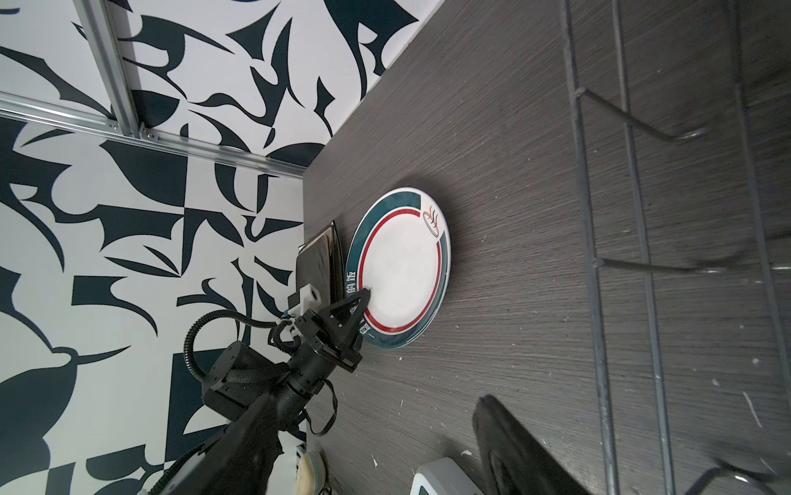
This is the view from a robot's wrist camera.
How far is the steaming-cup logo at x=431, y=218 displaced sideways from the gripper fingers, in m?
Estimate: 0.070m to the right.

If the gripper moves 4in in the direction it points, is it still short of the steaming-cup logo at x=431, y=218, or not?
Yes

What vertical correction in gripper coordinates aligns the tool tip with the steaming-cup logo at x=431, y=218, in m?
Go 0.032m down.

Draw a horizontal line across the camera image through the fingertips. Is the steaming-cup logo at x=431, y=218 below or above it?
In the camera image, the steaming-cup logo at x=431, y=218 is above the fingertips.

